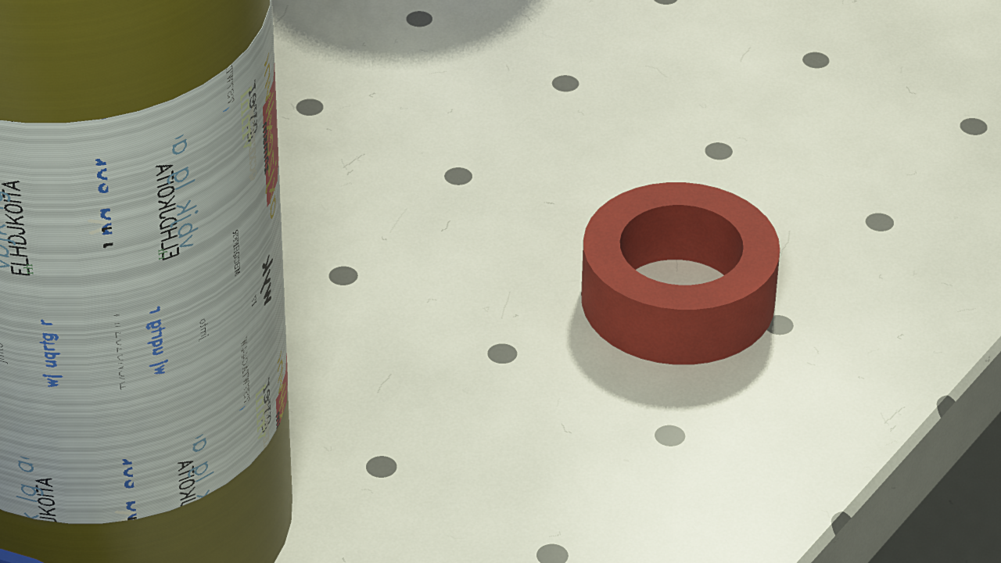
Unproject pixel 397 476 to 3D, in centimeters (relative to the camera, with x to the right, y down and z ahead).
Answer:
(-2.5, 4.8, 81.0)

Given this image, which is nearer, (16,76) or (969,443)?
(16,76)

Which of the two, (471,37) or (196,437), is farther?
(471,37)

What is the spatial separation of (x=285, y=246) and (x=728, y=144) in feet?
0.423

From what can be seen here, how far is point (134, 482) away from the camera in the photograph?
0.734 meters

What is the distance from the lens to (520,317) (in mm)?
855

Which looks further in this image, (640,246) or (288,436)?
(640,246)

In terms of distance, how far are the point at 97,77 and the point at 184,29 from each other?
0.80 inches

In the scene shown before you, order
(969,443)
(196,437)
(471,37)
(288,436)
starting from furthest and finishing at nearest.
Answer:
(471,37)
(969,443)
(288,436)
(196,437)

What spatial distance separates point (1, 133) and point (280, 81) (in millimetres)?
266

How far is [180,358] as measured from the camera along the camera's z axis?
0.717 meters

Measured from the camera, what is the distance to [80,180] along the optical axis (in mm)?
675

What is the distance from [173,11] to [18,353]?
0.094 metres

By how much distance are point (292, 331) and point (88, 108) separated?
0.638ft

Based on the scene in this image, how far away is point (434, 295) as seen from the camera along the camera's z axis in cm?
86.1

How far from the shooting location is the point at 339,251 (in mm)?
874

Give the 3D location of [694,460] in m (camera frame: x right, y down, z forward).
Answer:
(0.048, 0.045, 0.816)

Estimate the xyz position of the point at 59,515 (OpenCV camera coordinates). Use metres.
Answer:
(-0.099, 0.053, 0.739)

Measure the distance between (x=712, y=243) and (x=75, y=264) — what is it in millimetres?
228

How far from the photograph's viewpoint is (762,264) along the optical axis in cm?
84.3

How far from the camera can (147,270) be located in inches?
27.41

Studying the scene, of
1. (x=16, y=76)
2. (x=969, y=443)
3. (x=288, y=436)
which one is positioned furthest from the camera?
(x=969, y=443)

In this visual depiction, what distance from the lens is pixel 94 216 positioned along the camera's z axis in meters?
0.682
